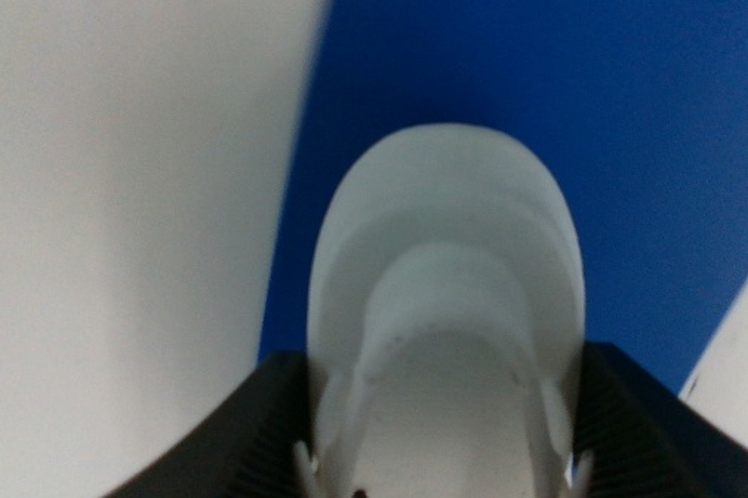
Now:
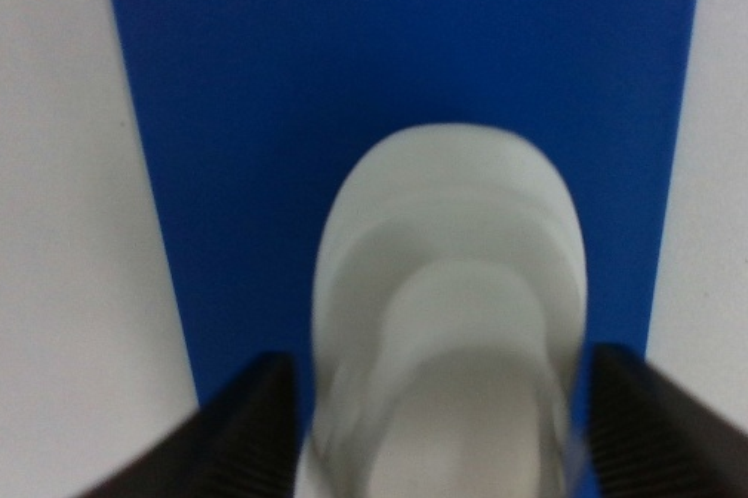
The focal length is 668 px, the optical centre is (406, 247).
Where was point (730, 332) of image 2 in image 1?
out of view
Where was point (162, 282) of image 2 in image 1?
[288, 99]
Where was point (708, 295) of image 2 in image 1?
out of view
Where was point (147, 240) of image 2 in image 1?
[287, 48]
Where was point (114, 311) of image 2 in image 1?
[226, 117]
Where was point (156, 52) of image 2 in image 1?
out of view
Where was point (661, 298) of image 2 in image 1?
out of view
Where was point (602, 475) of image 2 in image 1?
on the gripper
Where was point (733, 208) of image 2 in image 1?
out of view
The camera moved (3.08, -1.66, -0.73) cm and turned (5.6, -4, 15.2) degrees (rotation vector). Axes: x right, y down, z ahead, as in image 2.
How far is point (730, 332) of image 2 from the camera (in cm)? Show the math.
Same point in image 1: out of view, so can't triangulate
Estimated depth ≈ 13.9 cm
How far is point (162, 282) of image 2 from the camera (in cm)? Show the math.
Same point in image 1: (288, 99)
Lens distortion: small
With the camera's turn undone = (288, 99) rotated by (-5.6, 4, -15.2) degrees = (311, 196)
Shift in x = 311 - 162 = 149 px
Pixels from centre = 311 - 406 = -95 px
Depth = (focal length · move right - pixels from centre · move ahead) / shift = (668 · 3.08 - (-95) · (-0.73)) / 149 = (2057.44 - 69.35) / 149 = 1988.09 / 149 = 13.3 cm
